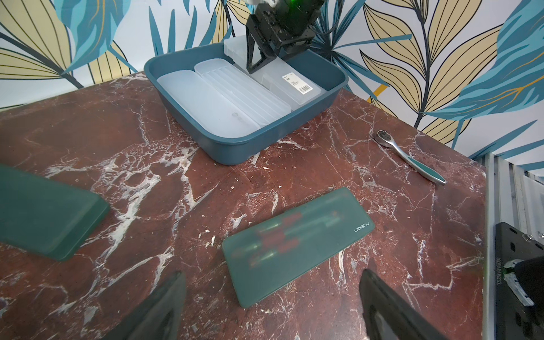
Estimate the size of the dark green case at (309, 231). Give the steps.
Physical span: about 19.4 cm
Opposite edges: (231, 276), (359, 204)
Span in pixels = sqrt((359 - 231)^2 + (276 - 204)^2) = 147 px
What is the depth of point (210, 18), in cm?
53.6
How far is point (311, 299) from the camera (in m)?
0.222
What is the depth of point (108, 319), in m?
0.186
